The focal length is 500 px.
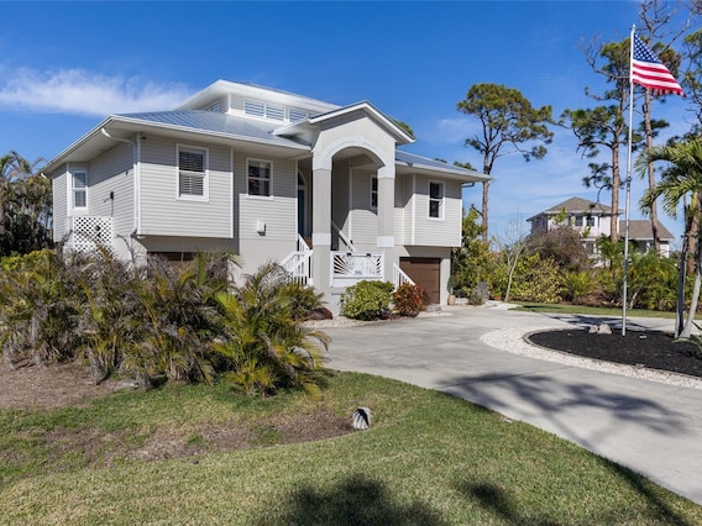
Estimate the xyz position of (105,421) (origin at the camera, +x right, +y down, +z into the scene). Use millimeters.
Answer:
(-2575, 1666, 5313)

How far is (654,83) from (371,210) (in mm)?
10463

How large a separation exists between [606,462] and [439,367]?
4108mm

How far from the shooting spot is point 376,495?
3546mm

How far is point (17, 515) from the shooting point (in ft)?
10.7

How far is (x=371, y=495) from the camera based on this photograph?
3544mm

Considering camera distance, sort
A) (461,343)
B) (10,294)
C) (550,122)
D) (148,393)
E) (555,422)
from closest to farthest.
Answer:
(555,422)
(148,393)
(10,294)
(461,343)
(550,122)

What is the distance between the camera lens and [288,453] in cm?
440

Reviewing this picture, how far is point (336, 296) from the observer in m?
15.6

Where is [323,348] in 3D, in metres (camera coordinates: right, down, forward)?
(-0.55, 1.71, 10.04)

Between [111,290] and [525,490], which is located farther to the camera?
[111,290]

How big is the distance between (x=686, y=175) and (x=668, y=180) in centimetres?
32

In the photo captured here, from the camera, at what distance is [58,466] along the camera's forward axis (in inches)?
167

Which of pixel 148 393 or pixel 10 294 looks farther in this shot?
pixel 10 294

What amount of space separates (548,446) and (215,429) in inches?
129

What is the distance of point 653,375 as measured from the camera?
7801mm

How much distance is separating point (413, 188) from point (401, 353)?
10.7 metres

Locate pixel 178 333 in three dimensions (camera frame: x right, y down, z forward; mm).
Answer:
(-2270, 935, 6658)

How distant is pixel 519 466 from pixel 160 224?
11900 mm

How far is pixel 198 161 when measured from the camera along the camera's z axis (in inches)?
571

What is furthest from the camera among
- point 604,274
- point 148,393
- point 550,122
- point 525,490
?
point 550,122

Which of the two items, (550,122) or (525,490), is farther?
(550,122)

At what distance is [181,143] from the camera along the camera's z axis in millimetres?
14098
